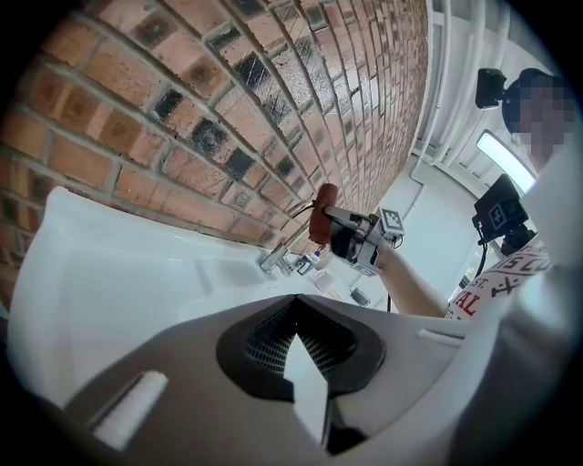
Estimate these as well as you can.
What's the depth of the cloth seen at (322,213) in this frame? Roughly is fine. Tell me briefly. -> Somewhere near 31 cm.
Which of the surface at (363,170) and the faucet seen at (274,258) is at the greater distance from the camera? Tell me briefly. -> The surface at (363,170) is further.
Pick the nearer of the surface at (374,202) and the surface at (230,281). Tell me briefly. -> The surface at (230,281) is nearer.
How far is the surface at (299,123) from where the picture was taken? Roughly is fine. Tell me briefly. -> Approximately 25 cm.
Using depth, how far is the surface at (405,296) from the faucet seen at (274,258)? Roughly is fine. Tell me briefly. -> I get 36 cm.
The surface at (405,296) — depth? Roughly is fine. Tell me briefly. -> Somewhere near 22 cm.
What is the distance between the camera and the surface at (260,145)? Roughly is fine. Tell me briefly. -> 23 cm from the camera.
